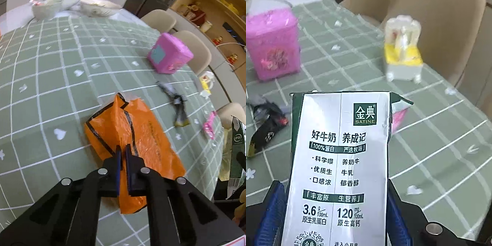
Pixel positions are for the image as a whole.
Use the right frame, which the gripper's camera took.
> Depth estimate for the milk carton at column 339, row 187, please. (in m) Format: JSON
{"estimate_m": 0.107}
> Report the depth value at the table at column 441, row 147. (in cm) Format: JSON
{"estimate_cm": 26.4}
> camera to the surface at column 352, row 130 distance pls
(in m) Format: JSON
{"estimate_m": 0.120}
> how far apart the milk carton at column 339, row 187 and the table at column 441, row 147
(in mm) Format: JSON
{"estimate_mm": 188}
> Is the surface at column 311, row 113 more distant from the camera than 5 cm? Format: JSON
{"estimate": true}
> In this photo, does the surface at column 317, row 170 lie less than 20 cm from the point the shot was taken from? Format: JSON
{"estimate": true}
